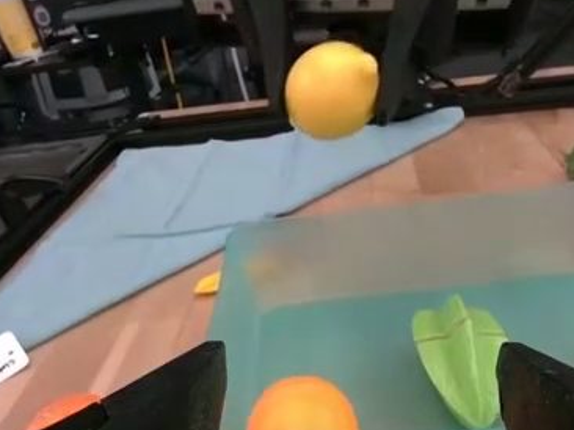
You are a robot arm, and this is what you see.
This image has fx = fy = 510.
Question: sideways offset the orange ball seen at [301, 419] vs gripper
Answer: 1.8 centimetres to the left

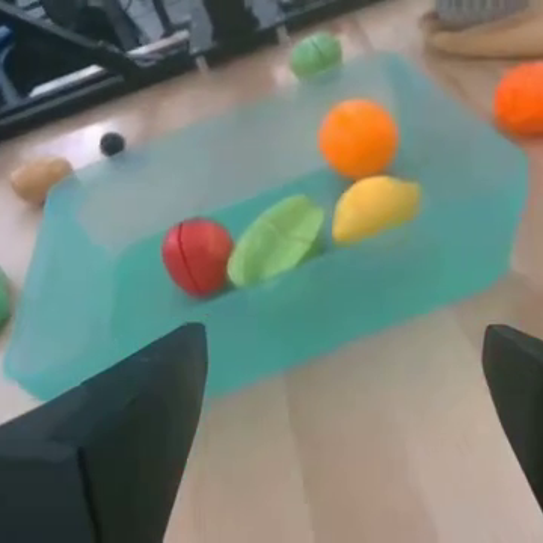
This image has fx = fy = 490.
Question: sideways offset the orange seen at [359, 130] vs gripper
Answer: 2.4 centimetres to the right

